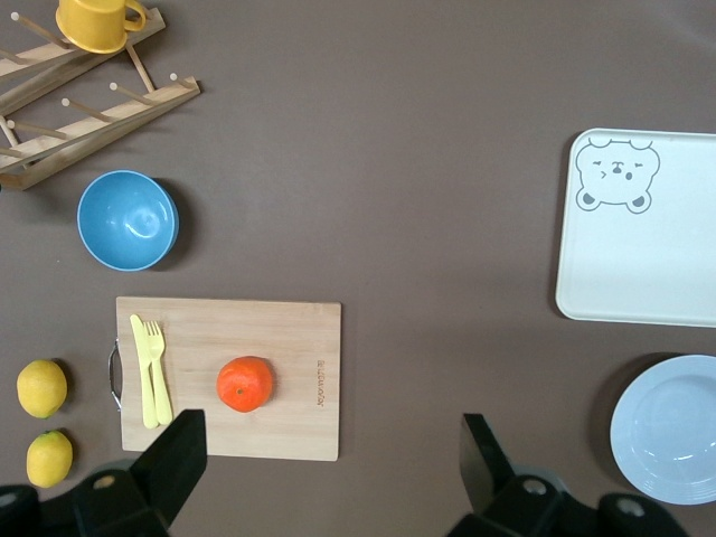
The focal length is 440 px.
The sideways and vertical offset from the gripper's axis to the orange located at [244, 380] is 147 millimetres left and 118 millimetres down.
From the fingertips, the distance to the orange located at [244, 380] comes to 448 millimetres.
